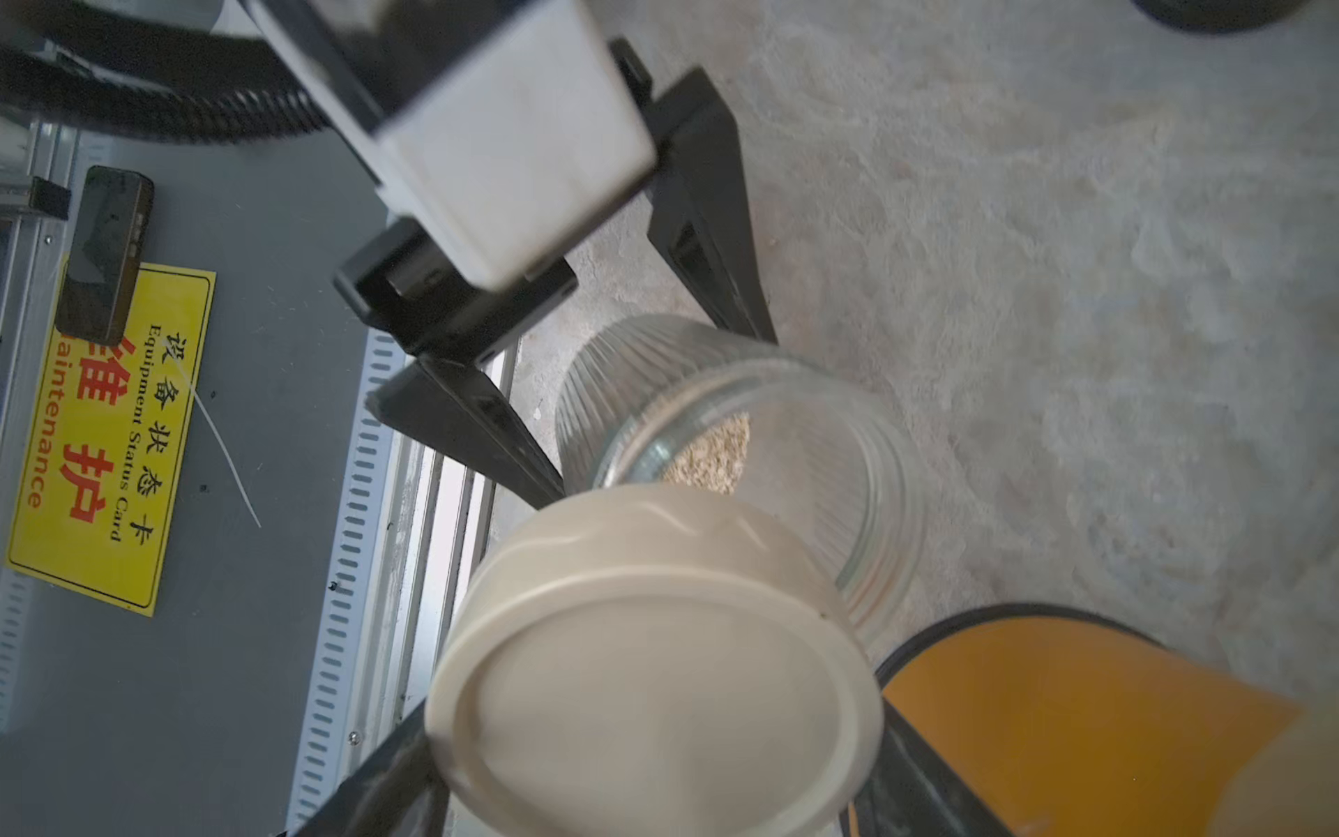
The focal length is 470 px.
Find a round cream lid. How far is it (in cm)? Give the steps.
Position in the image: (653, 695)
Edges: (441, 661), (866, 661)
Size in the image = 866 - 441 = 425 px
True size ≈ 6.9 cm
Distance from the camera = focal length · true size / size in the image = 470 · 6.9 / 425 = 7.6 cm
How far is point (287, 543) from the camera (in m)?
0.399
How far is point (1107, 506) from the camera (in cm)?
29.6
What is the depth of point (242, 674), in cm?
39.7
